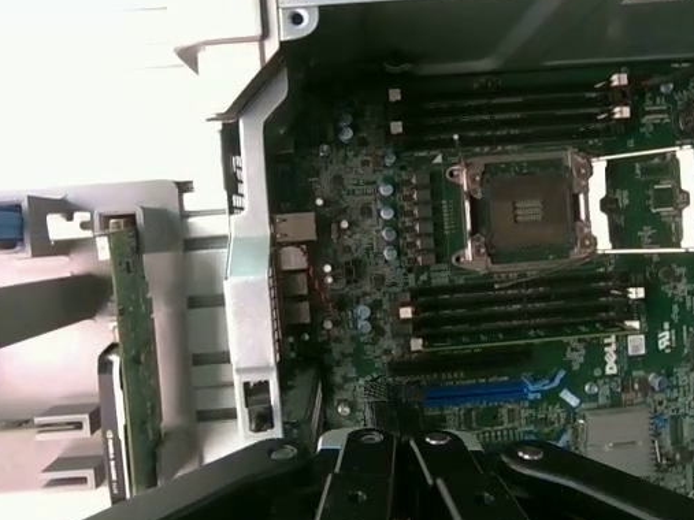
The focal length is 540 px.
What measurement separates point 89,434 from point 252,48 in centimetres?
27.6

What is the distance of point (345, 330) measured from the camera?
357 mm

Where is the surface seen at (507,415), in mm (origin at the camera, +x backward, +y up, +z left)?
(-359, -103, -107)

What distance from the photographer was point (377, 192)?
350 millimetres

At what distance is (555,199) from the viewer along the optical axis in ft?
1.140

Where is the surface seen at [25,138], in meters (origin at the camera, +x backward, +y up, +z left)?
(-0.371, 0.083, 0.221)

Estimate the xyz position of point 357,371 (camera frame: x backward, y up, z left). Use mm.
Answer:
(-359, -73, -8)

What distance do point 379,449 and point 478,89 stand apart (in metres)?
0.292

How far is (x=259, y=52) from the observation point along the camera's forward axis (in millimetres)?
200

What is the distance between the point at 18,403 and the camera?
1.230 ft

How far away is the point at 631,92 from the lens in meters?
0.330

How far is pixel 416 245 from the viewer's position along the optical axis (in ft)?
1.143

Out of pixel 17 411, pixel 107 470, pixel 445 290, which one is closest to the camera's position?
pixel 107 470

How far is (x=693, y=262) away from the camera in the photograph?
1.155 feet

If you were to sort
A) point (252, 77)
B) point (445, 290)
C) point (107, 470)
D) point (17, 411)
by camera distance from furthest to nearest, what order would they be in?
1. point (17, 411)
2. point (445, 290)
3. point (107, 470)
4. point (252, 77)

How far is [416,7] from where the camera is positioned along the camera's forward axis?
24.1cm

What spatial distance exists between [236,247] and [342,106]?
0.168 m

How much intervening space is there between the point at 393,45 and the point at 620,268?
0.208m

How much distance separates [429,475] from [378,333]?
10.29 inches

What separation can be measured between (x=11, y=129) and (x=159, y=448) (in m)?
0.238

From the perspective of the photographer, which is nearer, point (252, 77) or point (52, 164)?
point (252, 77)

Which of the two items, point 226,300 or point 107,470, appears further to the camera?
point 107,470

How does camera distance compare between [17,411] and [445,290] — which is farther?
[17,411]
